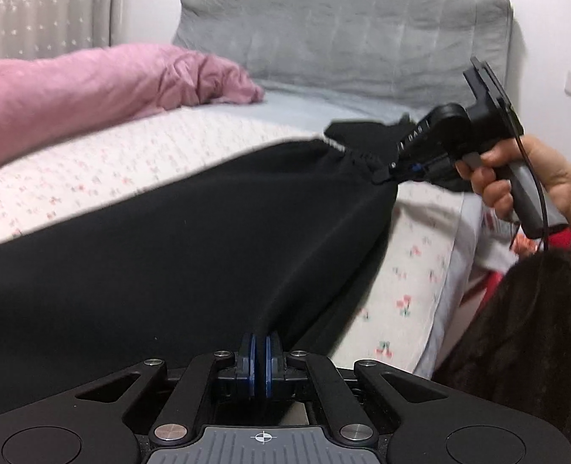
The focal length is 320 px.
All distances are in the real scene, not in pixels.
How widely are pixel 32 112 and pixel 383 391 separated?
70.1cm

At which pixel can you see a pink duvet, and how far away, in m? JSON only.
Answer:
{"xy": [52, 97], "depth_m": 0.480}

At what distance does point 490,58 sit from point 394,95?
38.6 cm

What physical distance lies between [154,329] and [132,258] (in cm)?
5.6

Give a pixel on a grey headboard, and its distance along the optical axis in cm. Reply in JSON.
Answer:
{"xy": [350, 37], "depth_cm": 102.1}

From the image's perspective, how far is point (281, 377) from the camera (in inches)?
3.63

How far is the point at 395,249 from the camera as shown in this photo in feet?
0.861

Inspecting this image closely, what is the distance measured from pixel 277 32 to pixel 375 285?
132.8 centimetres

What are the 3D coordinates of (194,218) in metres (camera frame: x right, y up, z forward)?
(-0.065, 0.010, 0.220)

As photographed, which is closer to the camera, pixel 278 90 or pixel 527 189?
pixel 527 189

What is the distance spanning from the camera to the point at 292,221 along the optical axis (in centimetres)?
23.7

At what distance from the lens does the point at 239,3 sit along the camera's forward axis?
125.1cm

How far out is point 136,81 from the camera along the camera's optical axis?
2.230 feet

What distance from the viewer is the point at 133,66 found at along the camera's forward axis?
0.679m

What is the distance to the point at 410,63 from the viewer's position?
92.2cm

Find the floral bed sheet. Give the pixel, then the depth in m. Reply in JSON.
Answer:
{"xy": [103, 169], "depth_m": 0.390}

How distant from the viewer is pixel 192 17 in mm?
1424

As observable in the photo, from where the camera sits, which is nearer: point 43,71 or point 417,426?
point 417,426

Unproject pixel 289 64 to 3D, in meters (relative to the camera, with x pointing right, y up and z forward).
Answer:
(0.025, 0.695, 1.180)

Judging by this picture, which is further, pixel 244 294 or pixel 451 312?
pixel 451 312
